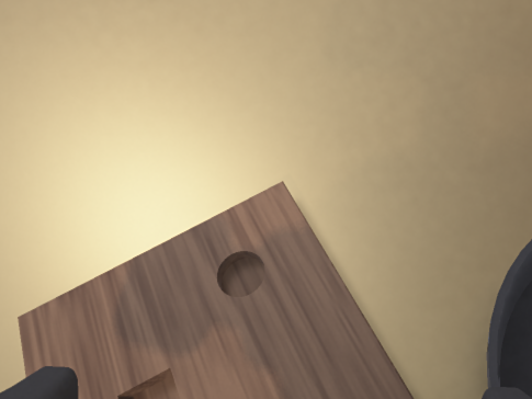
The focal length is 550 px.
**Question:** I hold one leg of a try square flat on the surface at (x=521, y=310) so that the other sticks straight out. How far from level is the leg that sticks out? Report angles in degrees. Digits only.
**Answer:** 90

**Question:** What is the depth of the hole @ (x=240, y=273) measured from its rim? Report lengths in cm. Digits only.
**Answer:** 0.5

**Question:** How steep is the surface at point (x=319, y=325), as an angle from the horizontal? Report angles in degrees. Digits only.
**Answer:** 0

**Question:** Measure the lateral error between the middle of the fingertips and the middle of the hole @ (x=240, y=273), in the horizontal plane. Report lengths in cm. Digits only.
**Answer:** 4.9

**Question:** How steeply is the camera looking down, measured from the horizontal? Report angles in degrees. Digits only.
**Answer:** 55

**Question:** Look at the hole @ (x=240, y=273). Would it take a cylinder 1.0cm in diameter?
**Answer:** Yes.

